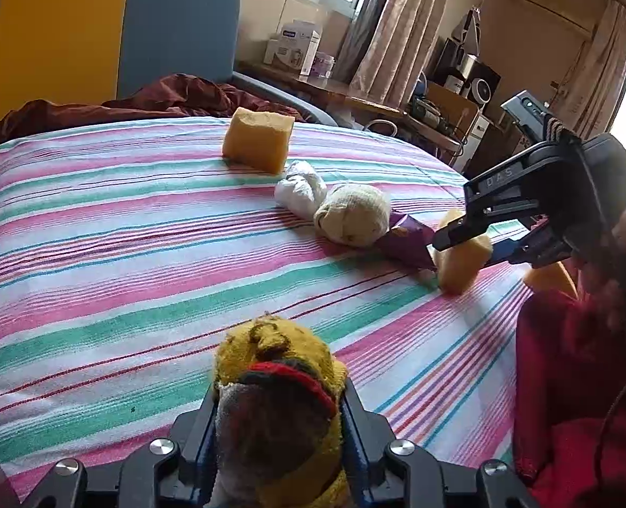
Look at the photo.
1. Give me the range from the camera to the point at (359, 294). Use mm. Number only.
220
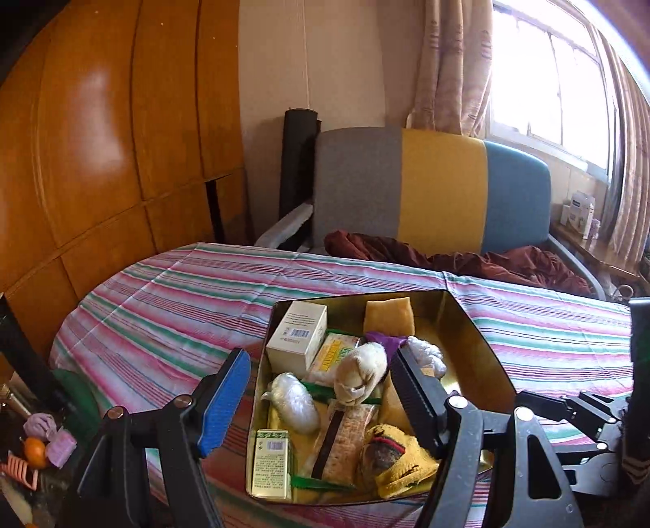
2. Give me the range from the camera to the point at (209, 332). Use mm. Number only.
377
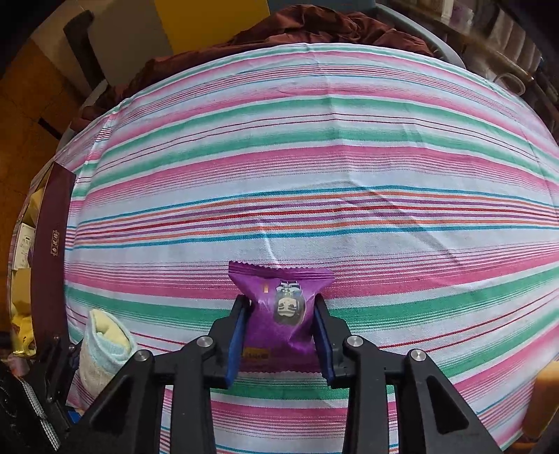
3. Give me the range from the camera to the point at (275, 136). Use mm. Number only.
156
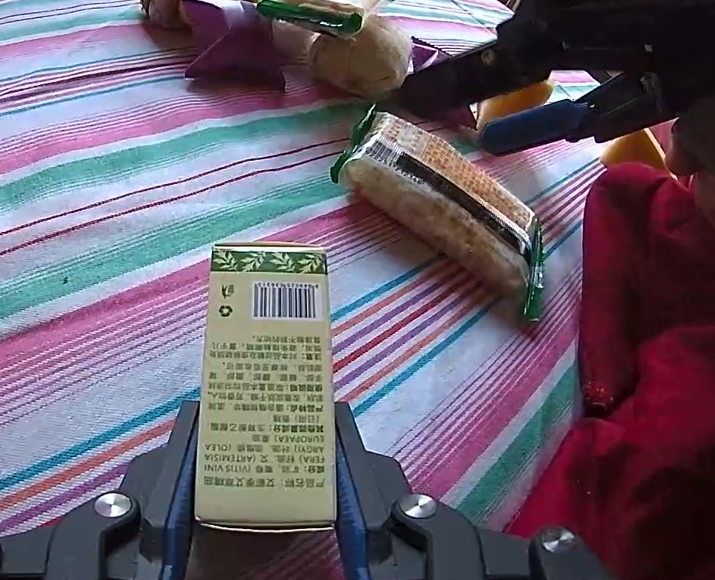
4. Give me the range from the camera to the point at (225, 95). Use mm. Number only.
216
